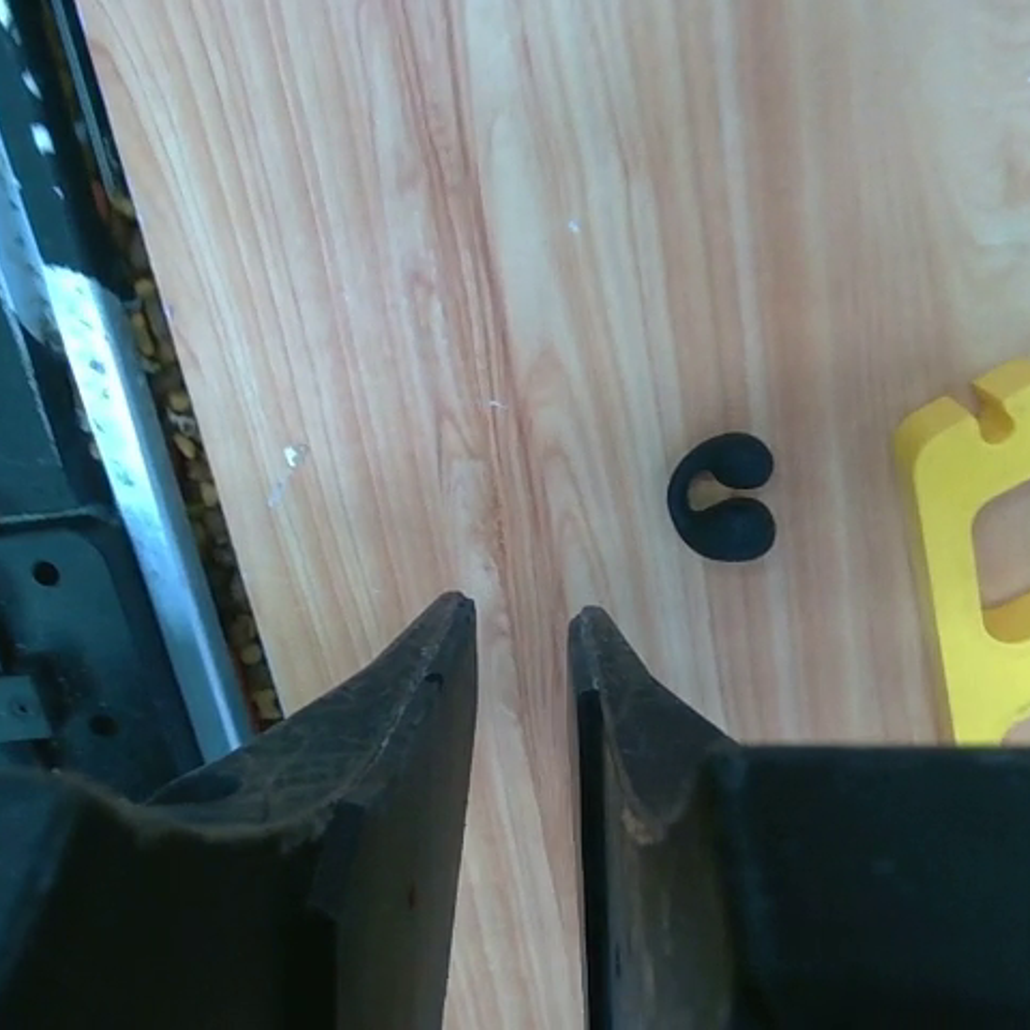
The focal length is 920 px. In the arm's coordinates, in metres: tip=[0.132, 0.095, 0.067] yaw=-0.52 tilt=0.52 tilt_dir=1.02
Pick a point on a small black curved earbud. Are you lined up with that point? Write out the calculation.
Small black curved earbud: at (732, 531)
Spot straight below the gripper: (527, 502)
Offset right in the image ≈ 0.043 m
Offset up in the image ≈ -0.003 m
Image right, in the arm's axes = (cos(yaw), sin(yaw)) = (cos(-0.52), sin(-0.52)) = (0.868, -0.497)
Image up, in the arm's axes = (-sin(yaw), cos(yaw)) = (0.497, 0.868)
Move = offset right · image right + offset up · image up = 0.043 · (0.868, -0.497) + (-0.003) · (0.497, 0.868) = (0.036, -0.024) m
Target = tip + move = (0.132, 0.095) + (0.036, -0.024) = (0.168, 0.071) m
Distance to move = √(0.036² + (-0.024)²) = 0.043 m
Lined up (within 0.02 m)? 0.043 ≥ 0.02, so no
